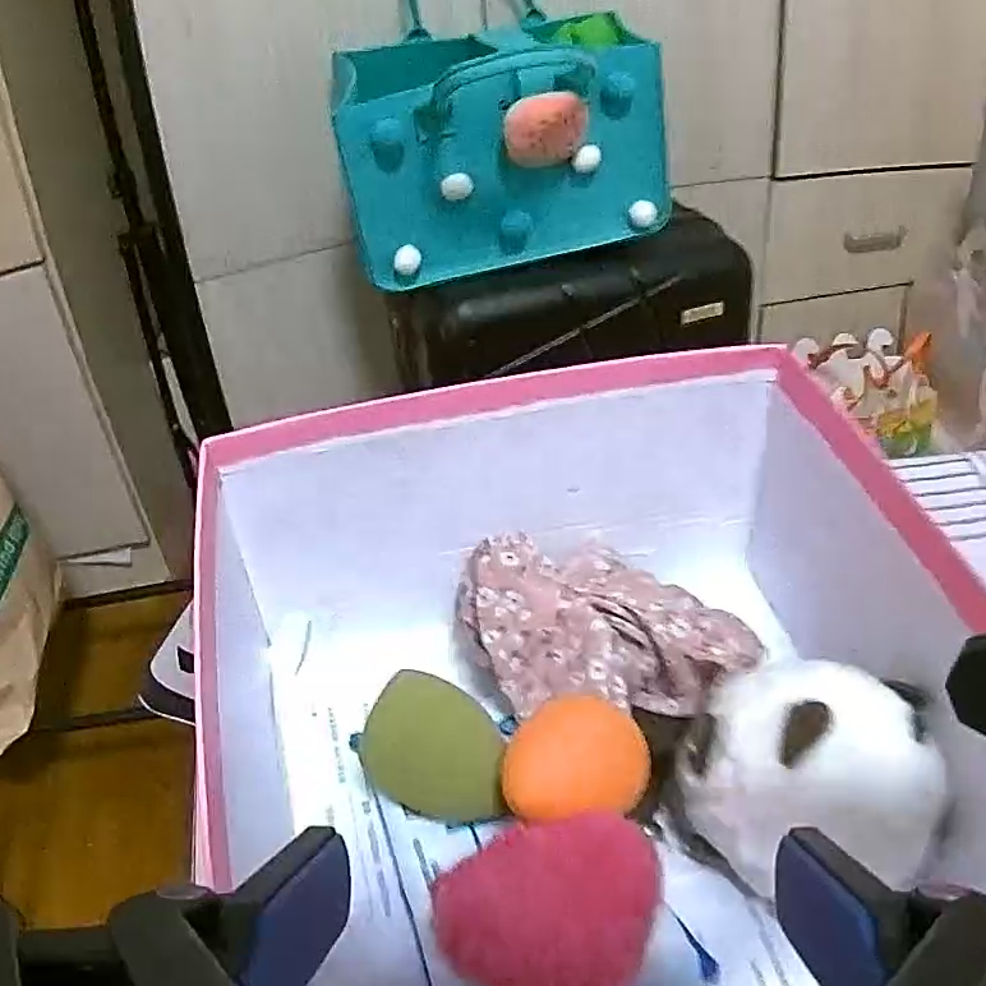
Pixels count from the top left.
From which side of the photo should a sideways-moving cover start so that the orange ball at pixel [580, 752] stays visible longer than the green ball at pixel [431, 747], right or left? left
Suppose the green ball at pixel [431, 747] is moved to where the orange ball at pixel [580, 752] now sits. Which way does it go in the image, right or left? right
